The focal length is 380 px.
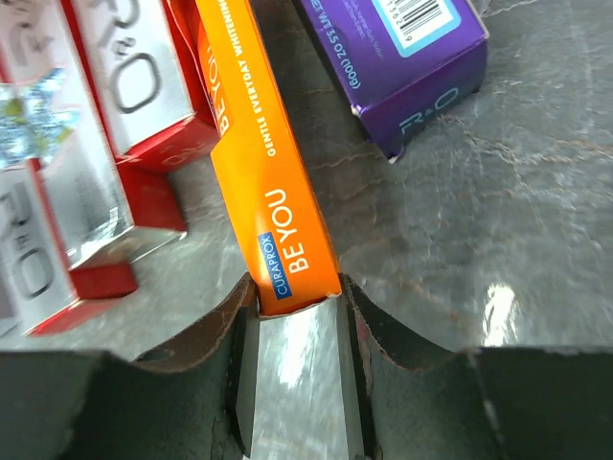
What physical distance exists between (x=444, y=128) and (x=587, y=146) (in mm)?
52

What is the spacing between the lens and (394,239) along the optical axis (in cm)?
16.5

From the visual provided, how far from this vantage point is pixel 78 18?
0.181m

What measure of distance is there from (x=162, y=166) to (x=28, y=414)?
0.168 meters

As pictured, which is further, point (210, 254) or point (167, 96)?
point (210, 254)

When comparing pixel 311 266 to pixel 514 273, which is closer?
pixel 311 266

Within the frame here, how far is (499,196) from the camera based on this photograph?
150mm

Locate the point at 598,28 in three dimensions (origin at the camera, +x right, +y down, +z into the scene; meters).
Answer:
(0.109, -0.075, 0.138)

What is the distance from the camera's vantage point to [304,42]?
0.593 ft

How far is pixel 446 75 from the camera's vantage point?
0.125 meters

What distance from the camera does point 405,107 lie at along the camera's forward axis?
0.435ft

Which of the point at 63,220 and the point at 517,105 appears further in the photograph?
the point at 63,220

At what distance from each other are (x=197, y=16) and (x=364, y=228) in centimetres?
11.3

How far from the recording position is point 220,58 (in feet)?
0.425

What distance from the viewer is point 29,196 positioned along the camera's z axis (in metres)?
0.196

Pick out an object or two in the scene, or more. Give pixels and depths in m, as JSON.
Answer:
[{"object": "orange carton", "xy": [260, 163], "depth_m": 0.126}]

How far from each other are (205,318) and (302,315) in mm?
89

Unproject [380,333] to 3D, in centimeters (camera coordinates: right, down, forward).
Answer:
(1.8, 2.4, 8.8)
